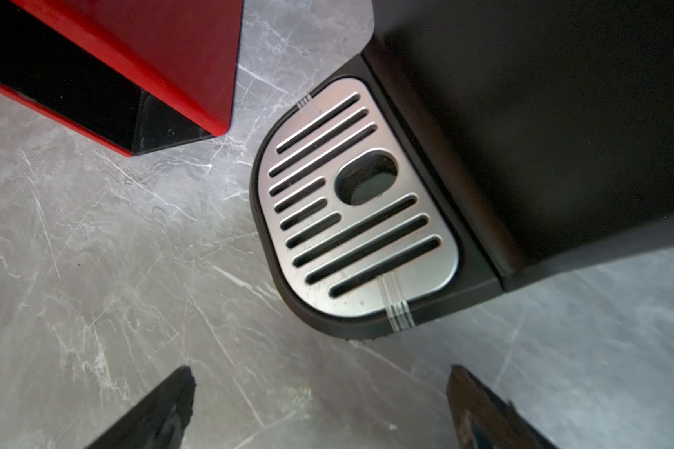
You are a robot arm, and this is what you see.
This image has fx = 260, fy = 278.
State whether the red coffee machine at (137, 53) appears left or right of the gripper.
left
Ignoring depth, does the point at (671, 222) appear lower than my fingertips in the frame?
no
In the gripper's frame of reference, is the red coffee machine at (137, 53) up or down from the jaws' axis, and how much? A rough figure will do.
10 cm up
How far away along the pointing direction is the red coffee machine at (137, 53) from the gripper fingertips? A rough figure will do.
9 cm
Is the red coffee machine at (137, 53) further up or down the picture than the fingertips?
up
